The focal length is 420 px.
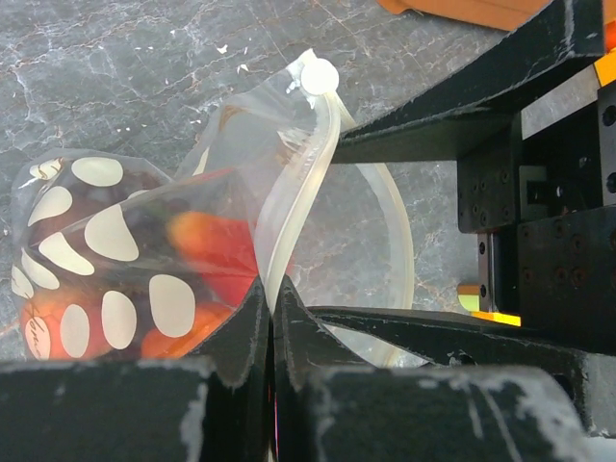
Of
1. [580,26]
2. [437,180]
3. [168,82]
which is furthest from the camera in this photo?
[437,180]

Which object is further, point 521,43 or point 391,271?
point 391,271

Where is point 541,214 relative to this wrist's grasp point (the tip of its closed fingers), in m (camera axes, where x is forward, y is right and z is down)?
(0.016, 0.101, -0.025)

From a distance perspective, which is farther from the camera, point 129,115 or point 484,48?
point 484,48

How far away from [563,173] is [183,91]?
0.304 m

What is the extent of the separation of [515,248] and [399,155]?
6.6cm

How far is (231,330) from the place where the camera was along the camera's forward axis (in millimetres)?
94

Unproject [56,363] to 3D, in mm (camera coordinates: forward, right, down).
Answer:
(33, -21, 11)

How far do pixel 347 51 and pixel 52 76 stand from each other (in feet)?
0.927

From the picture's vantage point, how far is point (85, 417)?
0.098 ft

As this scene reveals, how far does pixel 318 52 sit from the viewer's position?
0.424 meters

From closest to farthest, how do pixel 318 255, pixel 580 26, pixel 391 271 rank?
pixel 580 26
pixel 318 255
pixel 391 271

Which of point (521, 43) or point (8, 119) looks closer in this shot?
point (521, 43)

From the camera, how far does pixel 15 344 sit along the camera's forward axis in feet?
0.930

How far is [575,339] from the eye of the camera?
0.430ft

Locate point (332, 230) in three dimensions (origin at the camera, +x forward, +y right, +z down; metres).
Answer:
(0.407, 0.023, 0.000)

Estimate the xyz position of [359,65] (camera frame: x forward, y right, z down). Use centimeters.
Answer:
(44.5, 5.3, -17.5)

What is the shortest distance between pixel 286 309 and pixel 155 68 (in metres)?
0.318

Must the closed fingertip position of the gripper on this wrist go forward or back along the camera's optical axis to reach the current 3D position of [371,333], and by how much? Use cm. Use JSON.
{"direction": "forward", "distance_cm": 2.0}

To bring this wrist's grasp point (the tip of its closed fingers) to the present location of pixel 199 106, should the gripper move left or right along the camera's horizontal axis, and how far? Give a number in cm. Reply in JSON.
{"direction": "left", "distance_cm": 8.4}

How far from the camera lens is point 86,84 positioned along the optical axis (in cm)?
32.5

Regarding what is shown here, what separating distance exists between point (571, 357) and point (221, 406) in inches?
4.19

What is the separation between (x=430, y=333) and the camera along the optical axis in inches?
6.08

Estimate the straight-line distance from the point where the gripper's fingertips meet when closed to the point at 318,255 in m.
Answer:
0.249

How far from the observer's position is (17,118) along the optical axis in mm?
301

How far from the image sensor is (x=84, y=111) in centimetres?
32.2

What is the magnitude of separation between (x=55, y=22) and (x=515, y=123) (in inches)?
13.69
